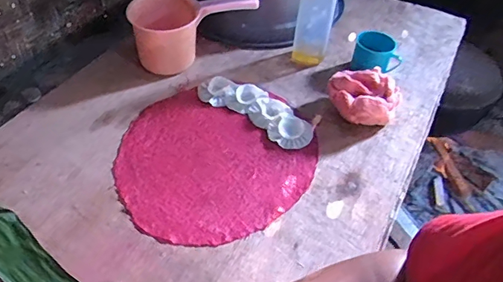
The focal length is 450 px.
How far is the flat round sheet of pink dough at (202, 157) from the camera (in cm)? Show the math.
Edge pixels: (112, 164), (317, 164)
Real size ≈ 34.4 cm
Size in pixels = 317 - 112 = 205 px
Distance from the camera = focal length · real size / size in pixels = 450 · 34.4 / 205 = 75.5 cm
